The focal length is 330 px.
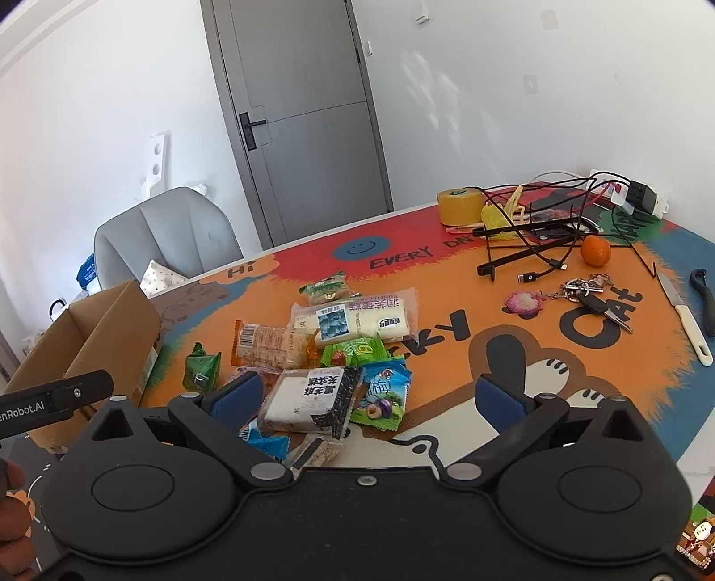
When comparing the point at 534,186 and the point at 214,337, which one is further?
the point at 534,186

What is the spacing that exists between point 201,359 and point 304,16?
78.97 inches

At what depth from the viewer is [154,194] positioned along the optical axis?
1528 millimetres

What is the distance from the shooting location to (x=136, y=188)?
1552mm

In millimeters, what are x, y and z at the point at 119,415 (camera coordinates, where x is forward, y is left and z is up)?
(70, 69, -34)

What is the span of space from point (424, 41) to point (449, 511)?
140.9cm

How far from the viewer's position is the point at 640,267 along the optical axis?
32.9 centimetres

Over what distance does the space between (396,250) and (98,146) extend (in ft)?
6.617

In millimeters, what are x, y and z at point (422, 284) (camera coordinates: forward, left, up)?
(399, -66, 12)

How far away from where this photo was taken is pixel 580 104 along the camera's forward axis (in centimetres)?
54.5

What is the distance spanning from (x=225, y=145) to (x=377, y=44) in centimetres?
99.4

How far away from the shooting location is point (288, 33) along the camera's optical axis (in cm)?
143.0

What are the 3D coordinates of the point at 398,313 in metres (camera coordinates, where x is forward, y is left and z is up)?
(0.307, -0.029, -0.017)

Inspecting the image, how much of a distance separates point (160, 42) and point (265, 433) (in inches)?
83.82

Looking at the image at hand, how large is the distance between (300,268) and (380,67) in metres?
1.499

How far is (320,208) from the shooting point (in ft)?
6.467

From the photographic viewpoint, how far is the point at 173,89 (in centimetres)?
137.8

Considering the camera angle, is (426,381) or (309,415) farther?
(426,381)

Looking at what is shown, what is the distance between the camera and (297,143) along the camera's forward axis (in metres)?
1.755

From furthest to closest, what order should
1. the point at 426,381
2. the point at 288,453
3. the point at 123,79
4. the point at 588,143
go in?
the point at 123,79
the point at 588,143
the point at 426,381
the point at 288,453

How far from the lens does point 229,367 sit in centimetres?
32.9

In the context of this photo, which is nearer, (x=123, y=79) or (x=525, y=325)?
(x=525, y=325)

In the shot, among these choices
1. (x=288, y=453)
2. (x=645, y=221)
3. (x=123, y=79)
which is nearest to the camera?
(x=288, y=453)
